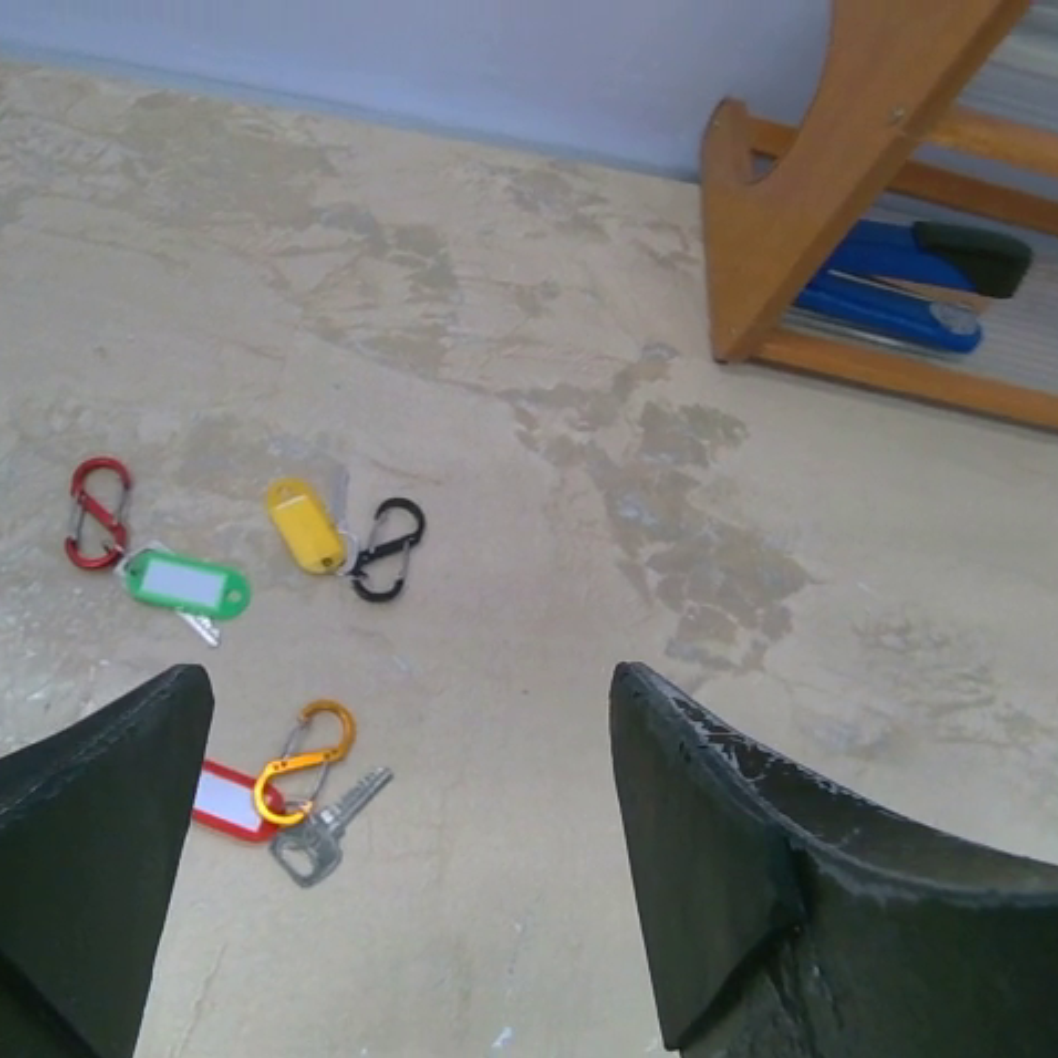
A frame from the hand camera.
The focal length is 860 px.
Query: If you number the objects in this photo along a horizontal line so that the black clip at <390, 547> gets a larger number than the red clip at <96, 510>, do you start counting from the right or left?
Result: Left
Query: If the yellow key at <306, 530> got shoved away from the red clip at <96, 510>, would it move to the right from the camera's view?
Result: Yes
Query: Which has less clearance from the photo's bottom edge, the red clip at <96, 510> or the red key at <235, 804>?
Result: The red key
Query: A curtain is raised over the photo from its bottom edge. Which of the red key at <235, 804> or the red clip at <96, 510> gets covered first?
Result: The red key
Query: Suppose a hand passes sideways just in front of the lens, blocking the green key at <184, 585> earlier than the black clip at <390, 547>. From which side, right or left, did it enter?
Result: Left
